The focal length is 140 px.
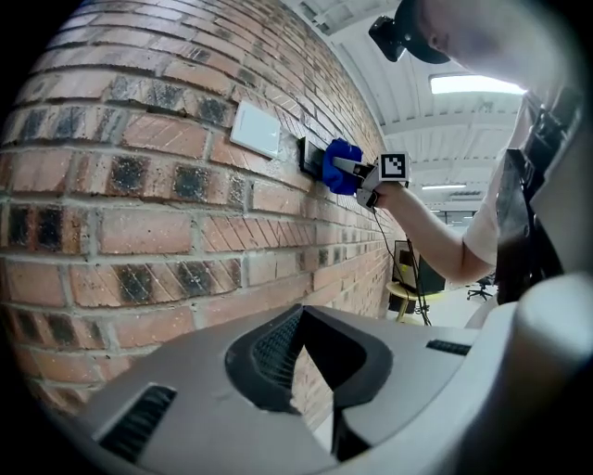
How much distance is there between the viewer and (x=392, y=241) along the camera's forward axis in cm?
170.2

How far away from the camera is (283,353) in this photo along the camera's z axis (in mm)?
74

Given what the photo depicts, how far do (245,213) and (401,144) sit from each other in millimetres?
3208

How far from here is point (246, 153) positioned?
0.656 ft

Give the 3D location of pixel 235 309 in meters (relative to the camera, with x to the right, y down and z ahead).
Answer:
(-0.098, 0.115, 0.194)

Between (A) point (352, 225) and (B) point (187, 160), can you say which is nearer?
(B) point (187, 160)

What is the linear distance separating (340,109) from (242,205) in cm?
64.4

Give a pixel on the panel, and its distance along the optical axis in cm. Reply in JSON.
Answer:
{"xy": [309, 155], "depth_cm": 30.2}

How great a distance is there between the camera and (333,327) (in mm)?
73

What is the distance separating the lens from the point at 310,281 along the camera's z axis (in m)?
0.336

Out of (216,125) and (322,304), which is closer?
(216,125)

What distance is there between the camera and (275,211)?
9.86 inches

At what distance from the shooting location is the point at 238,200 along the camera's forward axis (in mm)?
197

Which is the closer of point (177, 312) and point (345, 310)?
point (177, 312)

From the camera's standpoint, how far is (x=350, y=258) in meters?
0.528

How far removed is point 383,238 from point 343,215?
0.877m

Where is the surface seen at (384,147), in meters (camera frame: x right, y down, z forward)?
(1.156, -1.180, 1.508)

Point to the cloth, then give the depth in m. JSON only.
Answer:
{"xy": [332, 174], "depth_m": 0.339}

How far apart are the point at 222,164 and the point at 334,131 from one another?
43.6 cm
